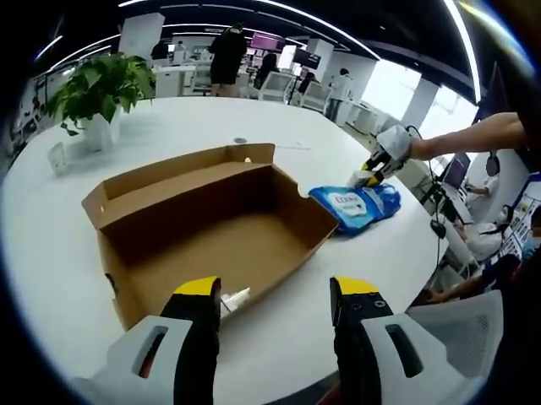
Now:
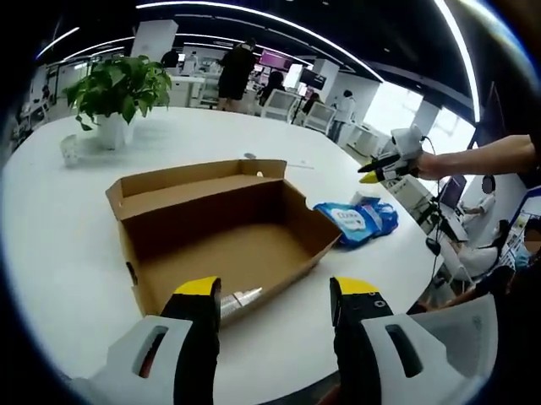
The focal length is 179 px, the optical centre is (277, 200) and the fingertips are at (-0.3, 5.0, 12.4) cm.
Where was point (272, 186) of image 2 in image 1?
[260, 172]
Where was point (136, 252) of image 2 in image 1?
[121, 258]
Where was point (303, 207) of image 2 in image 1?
[296, 194]
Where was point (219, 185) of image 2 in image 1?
[206, 175]
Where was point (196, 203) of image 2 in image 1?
[182, 198]
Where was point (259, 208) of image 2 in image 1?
[249, 198]
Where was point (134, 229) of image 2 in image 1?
[117, 233]
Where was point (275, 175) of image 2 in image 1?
[264, 161]
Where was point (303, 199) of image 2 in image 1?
[295, 186]
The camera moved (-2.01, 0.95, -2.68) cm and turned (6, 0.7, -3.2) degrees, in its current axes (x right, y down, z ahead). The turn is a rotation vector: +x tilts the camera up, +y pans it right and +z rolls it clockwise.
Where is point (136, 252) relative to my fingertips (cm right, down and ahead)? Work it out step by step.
In image 1: (121, 258)
Lens distortion: too large to triangulate
Depth by eye ≈ 18.7 cm
Right of the camera ≈ -20.0 cm
Down from the camera ≈ 7.4 cm
From the fingertips = (right, down, depth) - fingertips = (-20.0, 7.4, 18.7) - (-0.3, 5.0, 12.4) = (-19.7, 2.4, 6.3) cm
Between the fingers? no
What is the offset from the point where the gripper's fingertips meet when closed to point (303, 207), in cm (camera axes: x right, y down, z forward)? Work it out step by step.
In image 1: (296, 194)
Lens distortion: small
With the camera's turn undone = (296, 194) rotated by (-6, -0.7, 3.2) degrees = (294, 214)
Disparity in x = 294 - 303 = -9 px, too small to triangulate
Depth by eye ≈ 31.5 cm
Right of the camera = (x - centre x) * depth / focal length = (303 - 277) * 31.5 / 179 = 4.6 cm
Down from the camera = (y - centre y) * depth / focal length = (207 - 200) * 31.5 / 179 = 1.2 cm
From the fingertips = (right, down, depth) - fingertips = (4.6, 1.2, 31.5) - (-0.3, 5.0, 12.4) = (4.9, -3.8, 19.1) cm
Between the fingers? no
